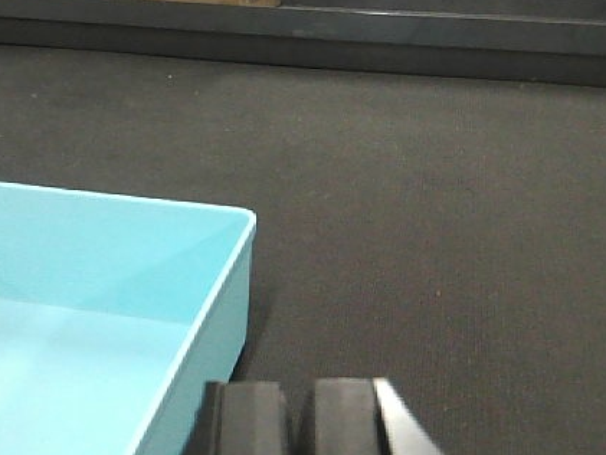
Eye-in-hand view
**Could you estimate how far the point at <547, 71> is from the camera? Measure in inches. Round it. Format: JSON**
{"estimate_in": 36}

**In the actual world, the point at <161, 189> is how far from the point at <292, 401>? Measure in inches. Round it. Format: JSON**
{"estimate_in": 12}

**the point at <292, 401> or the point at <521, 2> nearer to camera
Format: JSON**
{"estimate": "point at <292, 401>"}

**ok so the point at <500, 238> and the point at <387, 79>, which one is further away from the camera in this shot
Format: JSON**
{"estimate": "point at <387, 79>"}

